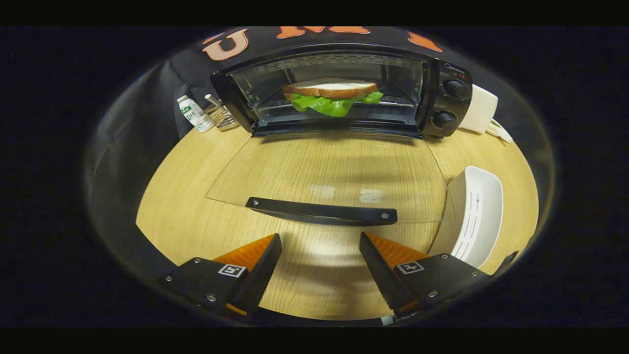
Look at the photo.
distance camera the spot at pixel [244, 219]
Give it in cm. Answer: 20.7 centimetres.
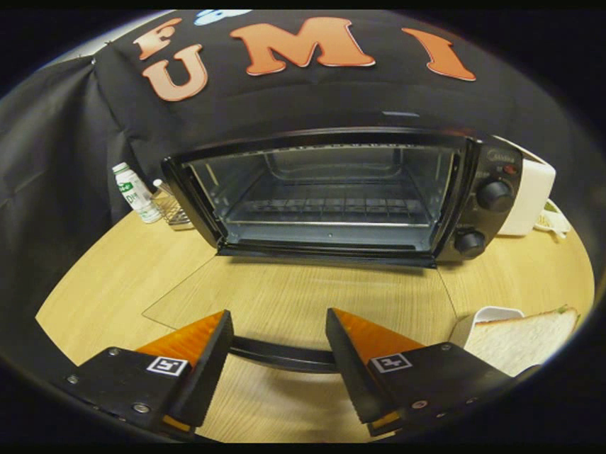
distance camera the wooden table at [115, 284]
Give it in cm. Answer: 33.9 centimetres.
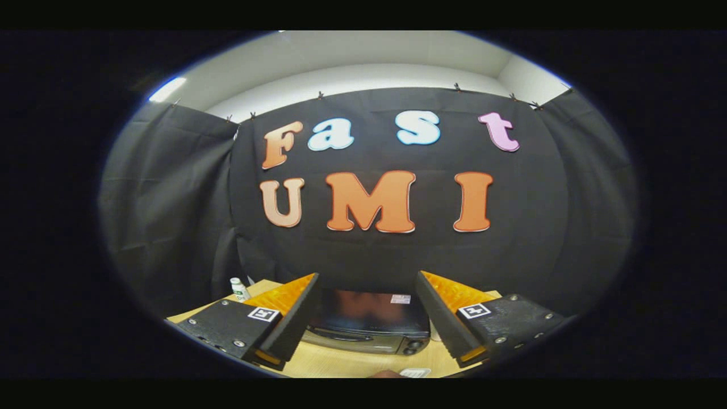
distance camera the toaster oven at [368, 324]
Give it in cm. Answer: 41.4 centimetres.
